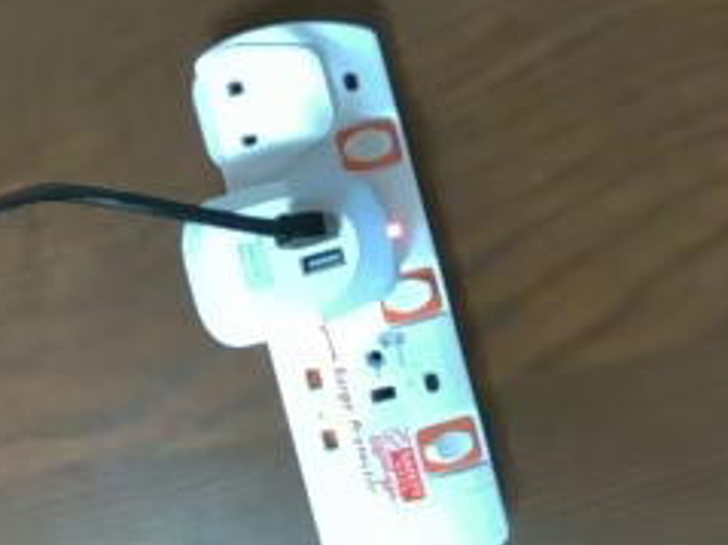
### Tell me how far into the scene point (260, 522) sits, measured from the camera. Tell me briefly.
Looking through the camera, point (260, 522) is about 380 millimetres away.

### Estimate the camera's range to point (373, 351). Tell me briefly.
From the lens, point (373, 351) is about 350 millimetres away.

### depth of point (458, 184)
Tell me briefly.
From the viewpoint of this photo, point (458, 184) is 377 millimetres away.

### How far does point (260, 522) sit from point (458, 184)? Tell me briefly.
Taking depth into account, point (458, 184) and point (260, 522) are 149 millimetres apart.

### distance from camera to point (415, 223)? Tell me briefly.
From where the picture was taken, point (415, 223) is about 355 millimetres away.

### Distance from point (272, 452) to point (415, 223)? Tell me briefly.
A straight line from point (415, 223) to point (272, 452) would be 104 millimetres long.

### Tell me how far into the scene point (260, 187) sits, measured from the camera. Tell me briefly.
Point (260, 187) is at a depth of 328 millimetres.

### For this image, is point (604, 269) less than 700 millimetres away from the camera? (yes/no)
Yes

